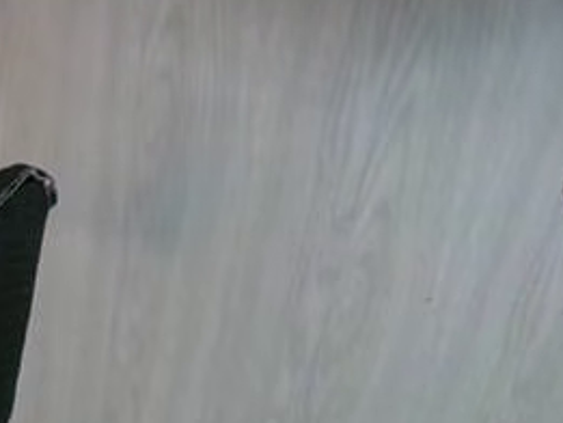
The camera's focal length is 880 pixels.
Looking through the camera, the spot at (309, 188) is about 68.3 cm away.
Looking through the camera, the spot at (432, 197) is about 67.9 cm away.
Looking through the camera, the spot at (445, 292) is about 73.0 cm away.
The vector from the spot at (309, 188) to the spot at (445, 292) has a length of 14.8 cm.
